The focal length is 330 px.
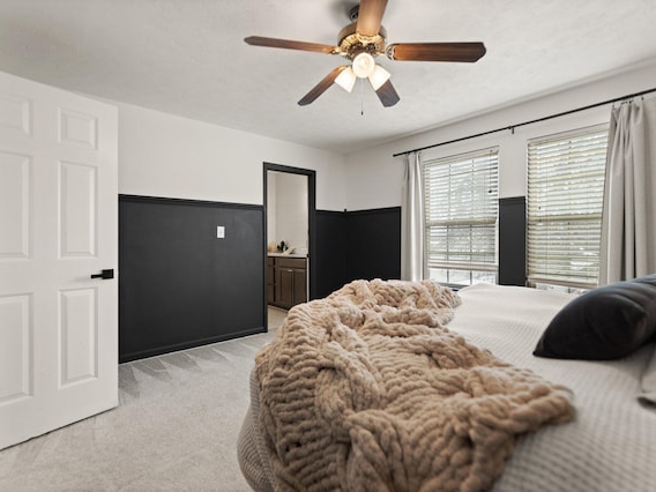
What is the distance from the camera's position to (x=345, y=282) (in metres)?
5.09

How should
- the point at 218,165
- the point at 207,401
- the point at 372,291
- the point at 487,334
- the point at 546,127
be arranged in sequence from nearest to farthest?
the point at 487,334 < the point at 372,291 < the point at 207,401 < the point at 546,127 < the point at 218,165

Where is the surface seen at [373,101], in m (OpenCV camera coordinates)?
(0.43, -1.37, 3.14)

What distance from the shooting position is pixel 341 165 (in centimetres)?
507

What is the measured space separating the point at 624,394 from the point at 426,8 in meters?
2.05

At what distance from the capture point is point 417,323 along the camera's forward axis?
119 centimetres

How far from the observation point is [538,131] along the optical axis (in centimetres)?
319

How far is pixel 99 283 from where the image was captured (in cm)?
217

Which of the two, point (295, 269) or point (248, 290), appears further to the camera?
point (295, 269)

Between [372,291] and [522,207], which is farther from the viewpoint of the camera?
[522,207]

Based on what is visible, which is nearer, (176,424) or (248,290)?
(176,424)

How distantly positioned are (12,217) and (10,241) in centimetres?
14

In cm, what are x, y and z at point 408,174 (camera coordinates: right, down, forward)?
(100, -89, 418)

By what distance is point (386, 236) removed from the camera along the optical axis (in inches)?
179

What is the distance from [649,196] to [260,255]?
11.9 ft

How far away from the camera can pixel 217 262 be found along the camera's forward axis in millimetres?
3743

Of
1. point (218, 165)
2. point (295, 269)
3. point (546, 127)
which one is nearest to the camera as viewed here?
point (546, 127)

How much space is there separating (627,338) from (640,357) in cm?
15

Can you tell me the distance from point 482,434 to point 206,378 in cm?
262

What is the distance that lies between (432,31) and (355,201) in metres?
2.96

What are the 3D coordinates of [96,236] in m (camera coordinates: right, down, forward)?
(-1.54, -0.07, 2.16)

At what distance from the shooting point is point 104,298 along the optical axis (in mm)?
2187

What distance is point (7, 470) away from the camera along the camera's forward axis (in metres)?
1.62
